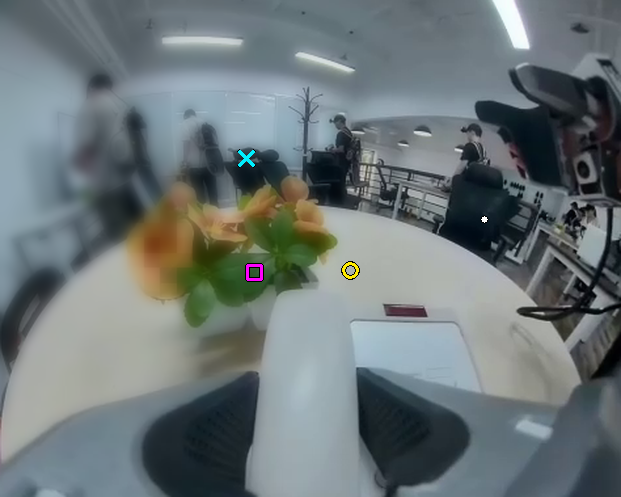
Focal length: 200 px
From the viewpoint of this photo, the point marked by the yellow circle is 0.38 meters away.
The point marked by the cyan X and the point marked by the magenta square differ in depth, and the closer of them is the point marked by the magenta square.
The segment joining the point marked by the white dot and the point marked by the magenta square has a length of 1.88 meters.
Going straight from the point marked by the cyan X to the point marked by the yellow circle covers 1.98 meters.
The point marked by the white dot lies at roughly 1.32 meters from the camera.
